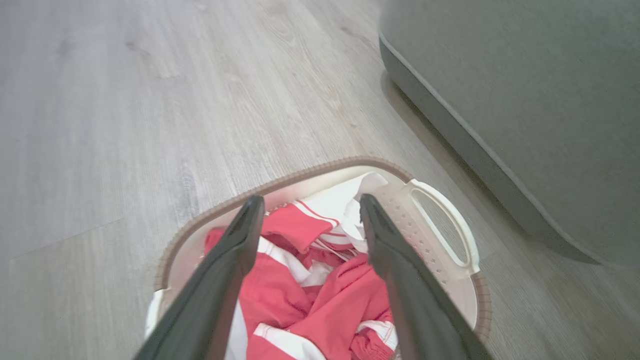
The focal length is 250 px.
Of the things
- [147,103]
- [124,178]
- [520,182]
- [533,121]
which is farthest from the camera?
[147,103]

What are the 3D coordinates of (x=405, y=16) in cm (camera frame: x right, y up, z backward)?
(15.2, 26.9, -41.6)

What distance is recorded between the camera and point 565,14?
0.782ft

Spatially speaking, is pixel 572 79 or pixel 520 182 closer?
pixel 572 79

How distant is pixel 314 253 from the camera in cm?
29.4

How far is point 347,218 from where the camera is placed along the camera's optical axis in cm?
27.2

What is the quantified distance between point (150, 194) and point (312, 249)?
31.6 cm

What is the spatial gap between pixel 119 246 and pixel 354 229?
1.230ft

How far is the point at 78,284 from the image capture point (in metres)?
0.346

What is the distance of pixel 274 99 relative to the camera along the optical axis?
21.46 inches

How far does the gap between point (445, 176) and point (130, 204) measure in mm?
581

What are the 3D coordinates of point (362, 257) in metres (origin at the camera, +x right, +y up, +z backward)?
(0.051, -0.100, -0.280)

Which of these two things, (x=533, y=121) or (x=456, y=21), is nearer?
(x=533, y=121)

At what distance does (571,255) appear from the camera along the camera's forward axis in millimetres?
330

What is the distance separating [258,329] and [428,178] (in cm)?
39.0

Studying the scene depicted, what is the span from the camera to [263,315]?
0.263 m

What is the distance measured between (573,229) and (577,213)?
0.090ft

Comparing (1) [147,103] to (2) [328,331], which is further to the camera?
(1) [147,103]

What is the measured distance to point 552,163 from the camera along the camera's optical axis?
0.294 m

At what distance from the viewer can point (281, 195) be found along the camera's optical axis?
0.293 m

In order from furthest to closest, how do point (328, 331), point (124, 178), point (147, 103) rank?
point (147, 103) → point (124, 178) → point (328, 331)

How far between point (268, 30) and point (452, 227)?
2.164ft

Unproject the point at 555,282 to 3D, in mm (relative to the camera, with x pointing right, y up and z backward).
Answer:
(412, -194, -400)
